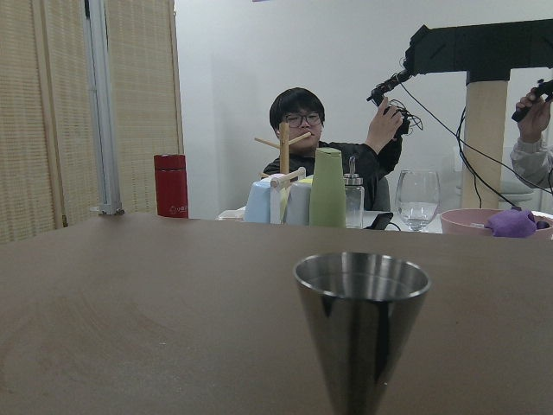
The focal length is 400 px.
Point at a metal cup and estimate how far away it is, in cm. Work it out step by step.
Position in the image: (350, 339)
Edge pixels: (315, 342), (416, 314)
Span in pixels = √((416 - 315)² + (342 - 314)²) = 105 px
True span ≈ 3.6 cm
Depth = focal length × true span / span in pixels = 400 × 3.6 / 105 = 13.7 cm
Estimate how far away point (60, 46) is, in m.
1.275
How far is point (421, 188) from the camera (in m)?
0.704
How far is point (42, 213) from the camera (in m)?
1.239
